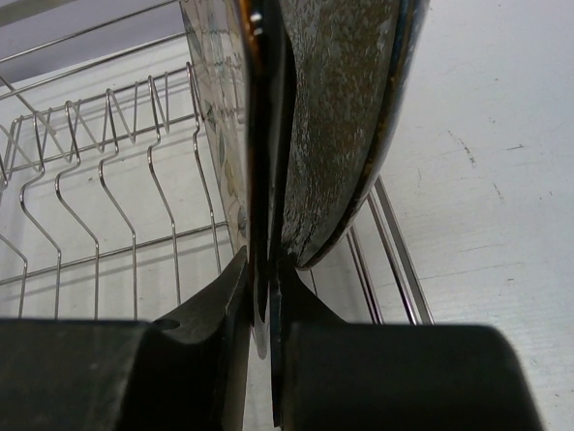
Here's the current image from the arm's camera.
Question: Is pixel [64, 137] further away from the camera than pixel [148, 312]? (Y/N)
Answer: Y

Question: Pixel [215, 259] or pixel [377, 10]: which one is farther away from the camera?
Answer: Between pixel [215, 259] and pixel [377, 10], the object deeper in the scene is pixel [215, 259].

Question: What distance is there between pixel [542, 203] and pixel [228, 259]?
Answer: The estimated distance from pixel [228, 259] to pixel [542, 203] is 21.9 centimetres.

Question: Estimate how far from the lens pixel [228, 259] is.
Answer: The z-distance from the camera to pixel [228, 259] is 28.2 centimetres.

Question: Find the distance between pixel [433, 207] and the camera.
Answer: The photo places pixel [433, 207] at a depth of 26.8 centimetres.

Question: How far is pixel [377, 10] away from pixel [148, 312]?
Answer: The vector from pixel [377, 10] to pixel [148, 312] has a length of 24.9 centimetres.

Question: distance camera pixel [542, 203]
Answer: Along the camera's viewing axis, pixel [542, 203] is 25.4 centimetres out.

